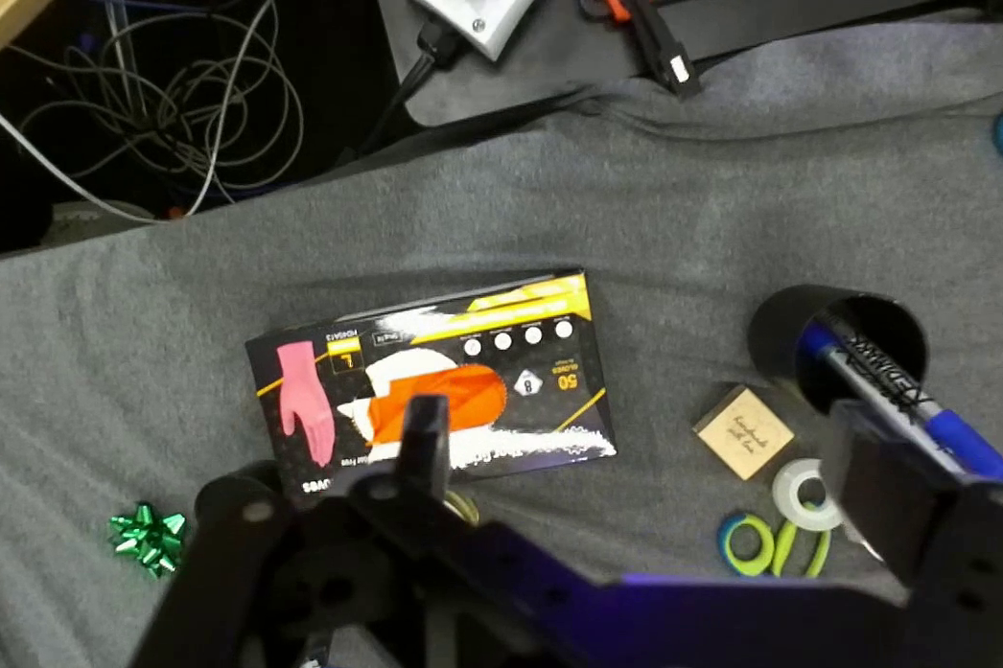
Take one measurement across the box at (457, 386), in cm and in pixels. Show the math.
Real size ~ 23.4 cm
Opposite edges: (267, 422), (598, 361)
Size in the image = sqrt((598 - 267)**2 + (422 - 361)**2) = 337 px
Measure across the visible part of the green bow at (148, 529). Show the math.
Real size ~ 4.2 cm
Opposite edges: (138, 562), (154, 510)
Size in the image = sqrt((154 - 138)**2 + (562 - 510)**2) = 54 px
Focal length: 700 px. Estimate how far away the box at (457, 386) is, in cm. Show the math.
Distance from the camera = focal length * real size / size in the image = 700 * 23.4 / 337 = 48.6 cm
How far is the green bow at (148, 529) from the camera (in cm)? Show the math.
Distance from the camera = focal length * real size / size in the image = 700 * 4.2 / 54 = 54.4 cm
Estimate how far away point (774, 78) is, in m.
0.472
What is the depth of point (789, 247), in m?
0.512
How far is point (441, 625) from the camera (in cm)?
9.6
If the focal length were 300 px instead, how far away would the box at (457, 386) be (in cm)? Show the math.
Distance from the camera = focal length * real size / size in the image = 300 * 23.4 / 337 = 20.8 cm
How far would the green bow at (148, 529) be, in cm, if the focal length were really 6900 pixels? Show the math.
Distance from the camera = focal length * real size / size in the image = 6900 * 4.2 / 54 = 536.7 cm
